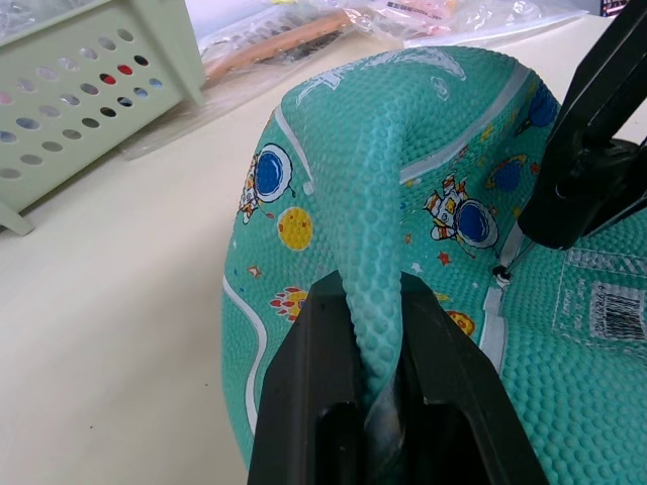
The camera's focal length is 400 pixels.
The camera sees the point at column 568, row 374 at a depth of 9 cm.
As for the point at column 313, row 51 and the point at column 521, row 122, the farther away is the point at column 313, row 51.
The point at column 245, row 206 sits 13 cm from the camera.
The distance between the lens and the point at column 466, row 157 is 12 cm.
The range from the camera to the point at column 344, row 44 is 47 cm.
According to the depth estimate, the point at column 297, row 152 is 11 cm from the camera.
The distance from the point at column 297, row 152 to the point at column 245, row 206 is 3 cm.
